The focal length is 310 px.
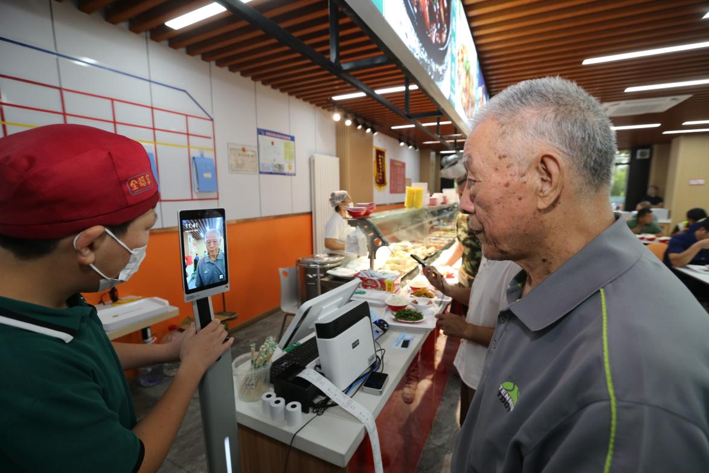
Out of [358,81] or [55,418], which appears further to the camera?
[358,81]

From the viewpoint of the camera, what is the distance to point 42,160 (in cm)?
74

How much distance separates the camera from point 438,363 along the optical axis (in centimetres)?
355

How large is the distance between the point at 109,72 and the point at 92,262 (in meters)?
3.34

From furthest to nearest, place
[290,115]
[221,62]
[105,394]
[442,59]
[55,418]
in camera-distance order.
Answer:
[290,115]
[221,62]
[442,59]
[105,394]
[55,418]

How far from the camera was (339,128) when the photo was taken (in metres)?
6.91

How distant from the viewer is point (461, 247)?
157 inches

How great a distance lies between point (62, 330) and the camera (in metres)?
0.80

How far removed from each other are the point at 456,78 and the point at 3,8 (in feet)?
12.9

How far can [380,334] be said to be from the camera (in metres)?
2.09

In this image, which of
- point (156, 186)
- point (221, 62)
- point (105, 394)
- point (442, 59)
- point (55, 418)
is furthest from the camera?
point (221, 62)

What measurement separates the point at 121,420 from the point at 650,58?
21.5 feet

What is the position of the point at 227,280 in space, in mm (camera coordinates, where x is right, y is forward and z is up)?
(-494, 1221, -171)

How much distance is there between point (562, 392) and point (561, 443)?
9cm

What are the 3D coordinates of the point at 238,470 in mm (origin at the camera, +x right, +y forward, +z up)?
(-502, 1356, -1009)

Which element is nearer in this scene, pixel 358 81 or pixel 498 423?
pixel 498 423

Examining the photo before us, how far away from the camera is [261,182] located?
201 inches

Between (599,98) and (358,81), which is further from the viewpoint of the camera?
(599,98)

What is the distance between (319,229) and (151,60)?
377cm

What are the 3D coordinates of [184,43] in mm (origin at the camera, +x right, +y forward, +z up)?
(-1933, 3574, 2191)

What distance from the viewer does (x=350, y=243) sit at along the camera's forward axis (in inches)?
138

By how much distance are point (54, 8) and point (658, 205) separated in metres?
15.7

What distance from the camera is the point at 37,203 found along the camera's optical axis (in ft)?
2.45
